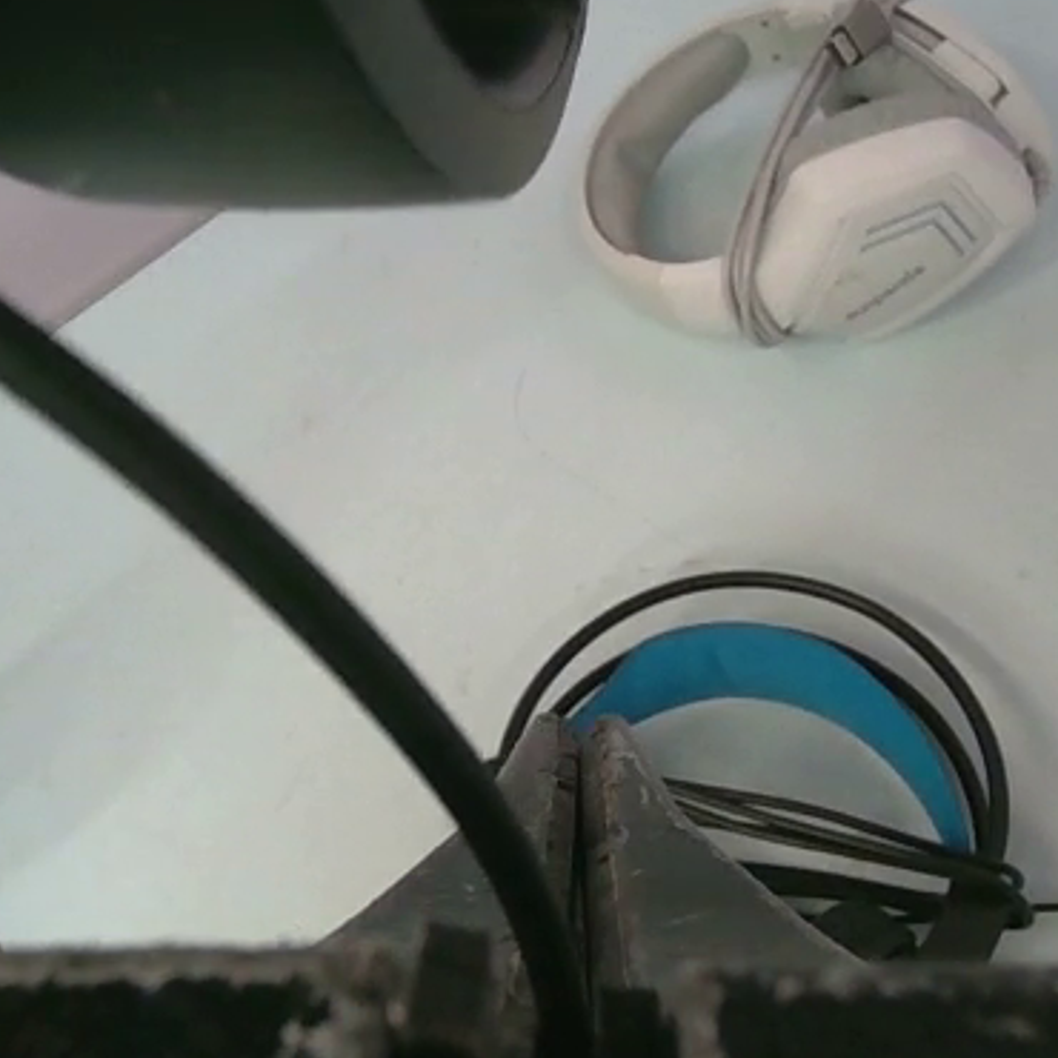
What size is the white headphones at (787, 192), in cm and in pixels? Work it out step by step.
Real size ≈ 17.0 cm
Opposite edges: (650, 307), (973, 38)
Size in the image = √((973 - 650)² + (307 - 38)²) = 420 px
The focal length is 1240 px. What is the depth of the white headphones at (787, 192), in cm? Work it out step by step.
Depth = focal length × real size / size in the image = 1240 × 17.0 / 420 = 50.2 cm
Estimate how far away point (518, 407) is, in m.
0.568
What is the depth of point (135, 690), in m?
0.532
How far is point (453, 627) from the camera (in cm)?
51.4
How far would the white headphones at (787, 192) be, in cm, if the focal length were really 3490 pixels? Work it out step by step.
Depth = focal length × real size / size in the image = 3490 × 17.0 / 420 = 141.3 cm
